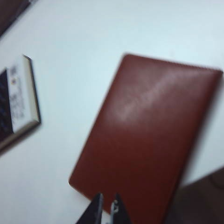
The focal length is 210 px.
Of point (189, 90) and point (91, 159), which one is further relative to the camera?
point (91, 159)

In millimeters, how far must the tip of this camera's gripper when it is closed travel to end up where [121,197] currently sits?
184

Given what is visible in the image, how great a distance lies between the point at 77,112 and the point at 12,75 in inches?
8.07

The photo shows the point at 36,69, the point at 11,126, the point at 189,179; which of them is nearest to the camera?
the point at 189,179

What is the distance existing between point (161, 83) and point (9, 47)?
463mm

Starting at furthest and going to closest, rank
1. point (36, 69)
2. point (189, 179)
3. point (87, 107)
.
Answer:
point (36, 69) > point (87, 107) > point (189, 179)

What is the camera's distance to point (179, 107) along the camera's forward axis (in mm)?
252

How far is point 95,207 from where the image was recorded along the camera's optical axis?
0.085 meters

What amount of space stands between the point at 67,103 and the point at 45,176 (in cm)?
13.4

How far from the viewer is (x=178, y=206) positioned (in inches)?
10.09

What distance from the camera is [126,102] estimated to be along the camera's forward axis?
297 mm

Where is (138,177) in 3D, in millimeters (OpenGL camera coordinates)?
(32, -81, -260)

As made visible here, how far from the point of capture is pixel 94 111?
0.357m

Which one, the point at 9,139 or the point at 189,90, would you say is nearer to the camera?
the point at 189,90

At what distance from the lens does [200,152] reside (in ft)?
0.804

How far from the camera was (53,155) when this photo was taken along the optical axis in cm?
38.6

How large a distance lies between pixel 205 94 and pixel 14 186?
38.5 cm

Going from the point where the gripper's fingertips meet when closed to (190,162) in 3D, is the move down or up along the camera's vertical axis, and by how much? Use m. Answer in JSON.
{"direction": "down", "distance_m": 0.024}

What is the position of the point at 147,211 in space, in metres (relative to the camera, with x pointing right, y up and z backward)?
(0.041, -0.115, -0.245)

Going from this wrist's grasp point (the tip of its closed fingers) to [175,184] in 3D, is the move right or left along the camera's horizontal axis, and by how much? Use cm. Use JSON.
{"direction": "right", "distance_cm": 7.4}

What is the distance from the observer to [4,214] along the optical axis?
16.62 inches

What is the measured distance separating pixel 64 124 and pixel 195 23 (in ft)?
0.880

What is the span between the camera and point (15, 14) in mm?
602

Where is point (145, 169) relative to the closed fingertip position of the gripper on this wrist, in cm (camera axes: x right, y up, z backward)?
(4.4, -3.3, -16.1)

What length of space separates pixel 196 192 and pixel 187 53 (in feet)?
0.598

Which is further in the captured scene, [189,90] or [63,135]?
[63,135]

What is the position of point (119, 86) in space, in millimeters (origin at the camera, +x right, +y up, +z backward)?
(11, 37, -311)
